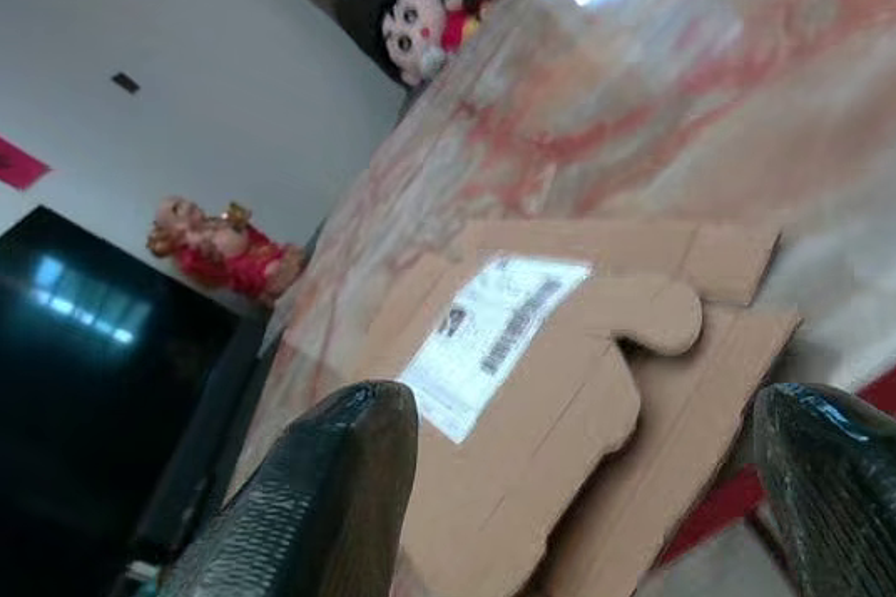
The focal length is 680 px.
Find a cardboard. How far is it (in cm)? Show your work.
Position in the image: (490, 497)
Edge pixels: (422, 579), (632, 277)
Size in the image = √((632 - 422)² + (579 - 277)²) = 368 px
Real size ≈ 13.2 cm
Distance = focal length × real size / size in the image = 680 × 13.2 / 368 = 24.4 cm
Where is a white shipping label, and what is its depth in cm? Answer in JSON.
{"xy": [480, 340], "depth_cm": 30.9}
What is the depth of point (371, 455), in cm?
7.8
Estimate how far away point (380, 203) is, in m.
0.739
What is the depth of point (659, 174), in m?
0.290
